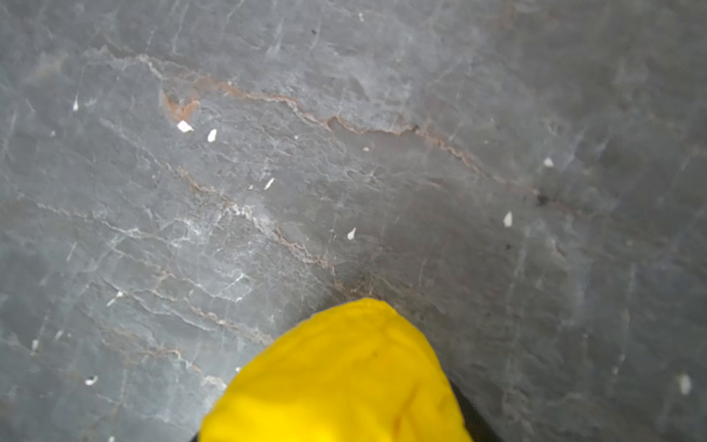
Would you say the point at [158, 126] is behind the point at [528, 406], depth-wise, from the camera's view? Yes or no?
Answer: yes
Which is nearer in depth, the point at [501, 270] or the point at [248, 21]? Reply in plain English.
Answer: Of the point at [501, 270] and the point at [248, 21], the camera is closer to the point at [501, 270].
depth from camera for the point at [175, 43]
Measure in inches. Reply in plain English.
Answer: Looking through the camera, the point at [175, 43] is about 5.1 inches away.
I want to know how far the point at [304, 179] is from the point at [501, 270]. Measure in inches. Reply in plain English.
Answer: The straight-line distance between the point at [304, 179] and the point at [501, 270] is 3.1 inches.
